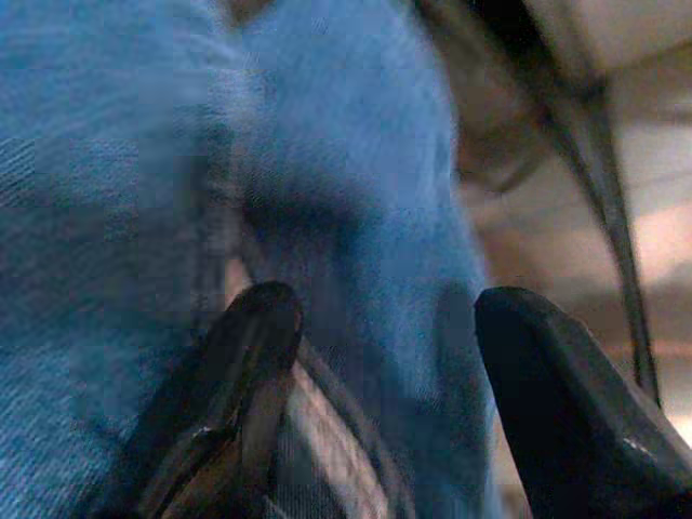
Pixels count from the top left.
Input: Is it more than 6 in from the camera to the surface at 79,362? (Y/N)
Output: N
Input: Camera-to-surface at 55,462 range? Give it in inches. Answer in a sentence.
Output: Measured from the camera, the surface at 55,462 is 2.7 in away.
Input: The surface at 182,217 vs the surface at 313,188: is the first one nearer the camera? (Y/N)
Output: Y
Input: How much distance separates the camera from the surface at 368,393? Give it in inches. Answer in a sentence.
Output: The surface at 368,393 appears at a camera distance of 4.1 in.
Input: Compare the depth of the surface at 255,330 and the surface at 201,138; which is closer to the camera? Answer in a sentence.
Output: In the depth comparison of the surface at 255,330 and the surface at 201,138, the closer one is the surface at 255,330.
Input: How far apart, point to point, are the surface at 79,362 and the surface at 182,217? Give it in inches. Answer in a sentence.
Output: The actual distance between the surface at 79,362 and the surface at 182,217 is close to 1.3 in.
